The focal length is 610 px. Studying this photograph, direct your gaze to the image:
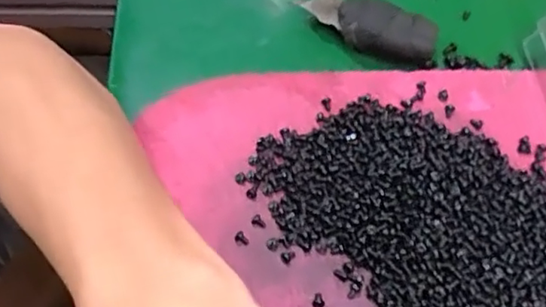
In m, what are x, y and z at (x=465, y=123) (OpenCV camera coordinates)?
(0.098, -0.015, 0.314)

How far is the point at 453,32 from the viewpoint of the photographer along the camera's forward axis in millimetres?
362

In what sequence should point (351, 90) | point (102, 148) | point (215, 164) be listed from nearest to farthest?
point (102, 148) → point (215, 164) → point (351, 90)

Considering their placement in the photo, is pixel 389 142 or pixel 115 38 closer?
pixel 389 142

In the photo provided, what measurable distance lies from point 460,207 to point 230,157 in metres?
0.108

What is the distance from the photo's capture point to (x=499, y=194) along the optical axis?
281mm

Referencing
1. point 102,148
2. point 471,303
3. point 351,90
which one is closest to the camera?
point 102,148

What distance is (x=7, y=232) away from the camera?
36.12 inches

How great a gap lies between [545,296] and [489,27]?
0.538ft

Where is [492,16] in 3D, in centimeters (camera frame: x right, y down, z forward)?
(12.8, -8.0, 36.1)

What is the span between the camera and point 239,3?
1.173ft

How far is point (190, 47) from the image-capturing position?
1.116 ft

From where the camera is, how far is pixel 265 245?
276 millimetres

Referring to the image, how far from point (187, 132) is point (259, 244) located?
6.7cm

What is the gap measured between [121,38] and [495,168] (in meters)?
0.211

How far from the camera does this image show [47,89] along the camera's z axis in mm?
270

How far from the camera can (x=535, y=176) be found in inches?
11.78

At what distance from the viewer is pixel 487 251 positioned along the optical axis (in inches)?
10.62

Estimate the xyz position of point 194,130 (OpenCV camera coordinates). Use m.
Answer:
(-0.039, -0.012, 0.300)

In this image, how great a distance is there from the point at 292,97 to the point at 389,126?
51mm

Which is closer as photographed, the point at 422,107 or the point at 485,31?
the point at 422,107

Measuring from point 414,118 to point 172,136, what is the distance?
0.122 meters

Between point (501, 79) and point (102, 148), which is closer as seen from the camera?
point (102, 148)
